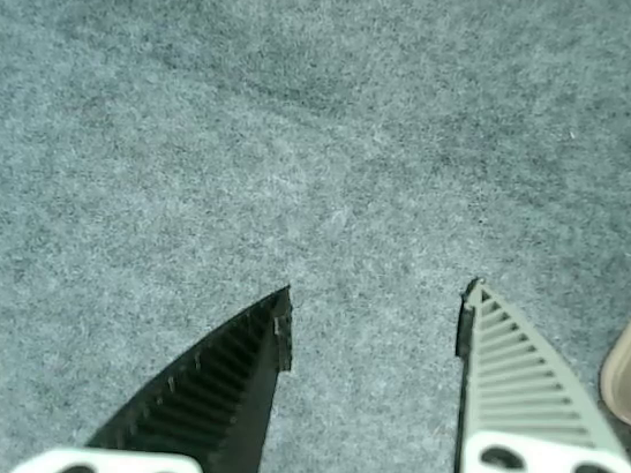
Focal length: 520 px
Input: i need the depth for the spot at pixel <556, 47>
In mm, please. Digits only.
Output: 178
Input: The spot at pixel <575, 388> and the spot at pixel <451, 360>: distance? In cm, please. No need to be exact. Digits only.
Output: 11
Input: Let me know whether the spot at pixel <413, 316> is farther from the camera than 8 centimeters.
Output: yes
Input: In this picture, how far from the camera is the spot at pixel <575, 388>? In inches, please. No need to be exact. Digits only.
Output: 4
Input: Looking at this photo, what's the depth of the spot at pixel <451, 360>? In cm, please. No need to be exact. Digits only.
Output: 20
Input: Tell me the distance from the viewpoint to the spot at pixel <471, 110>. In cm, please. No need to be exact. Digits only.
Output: 18
